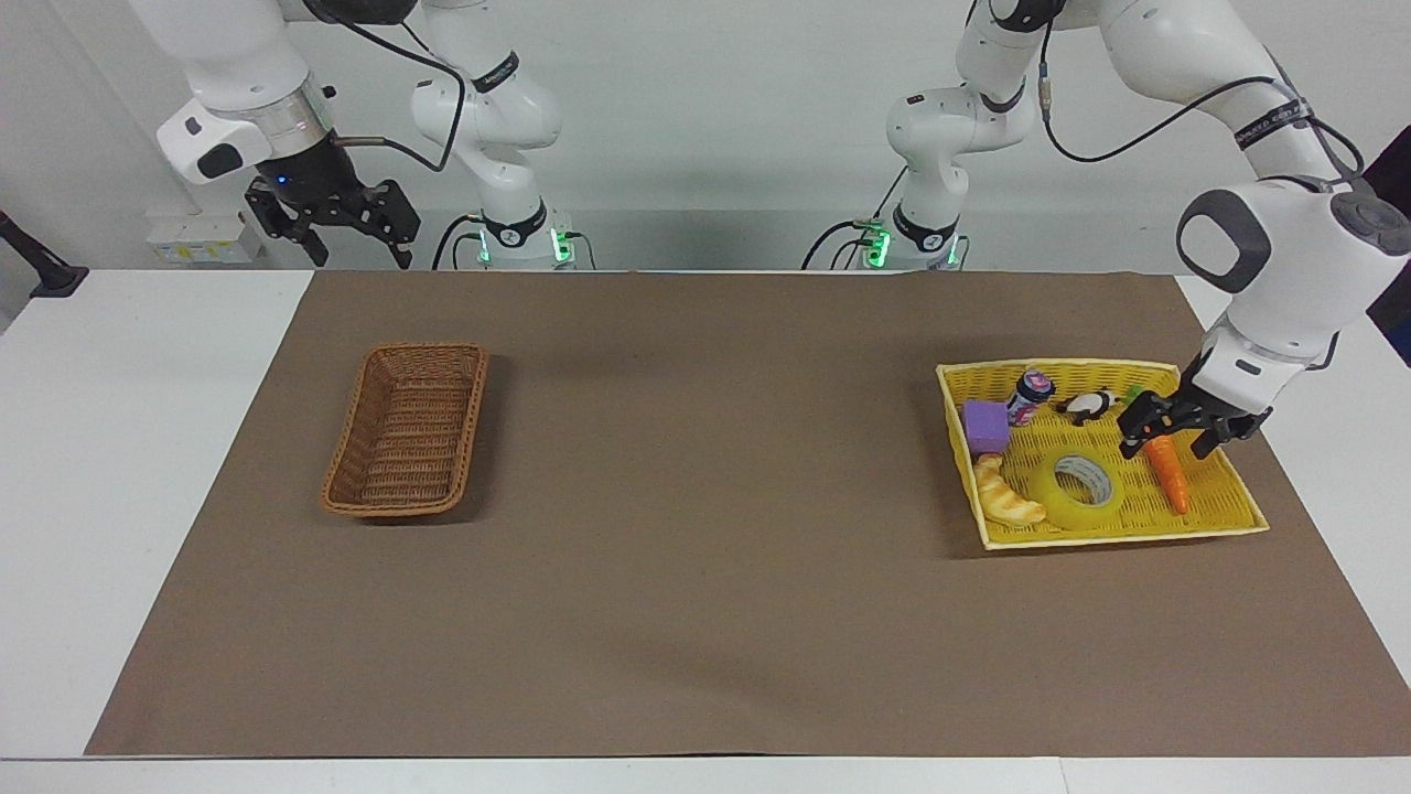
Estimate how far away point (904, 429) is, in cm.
104.9
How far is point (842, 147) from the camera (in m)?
1.759
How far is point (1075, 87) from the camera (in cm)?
162.9
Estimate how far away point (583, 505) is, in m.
0.966
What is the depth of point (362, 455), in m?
0.977
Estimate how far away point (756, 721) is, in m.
0.790
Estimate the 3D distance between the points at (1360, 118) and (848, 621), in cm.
195.8
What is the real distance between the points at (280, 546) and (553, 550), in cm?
37.3
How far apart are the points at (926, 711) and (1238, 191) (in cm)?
64.5
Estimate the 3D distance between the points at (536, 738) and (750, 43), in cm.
144.7
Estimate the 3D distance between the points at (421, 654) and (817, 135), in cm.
147.7
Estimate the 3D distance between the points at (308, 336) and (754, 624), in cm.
87.8
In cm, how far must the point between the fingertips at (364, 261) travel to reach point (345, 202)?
9.9
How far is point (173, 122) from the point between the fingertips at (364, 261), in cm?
20.8
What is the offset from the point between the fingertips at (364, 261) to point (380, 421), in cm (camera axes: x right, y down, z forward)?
-12.2, 18.2, 29.2
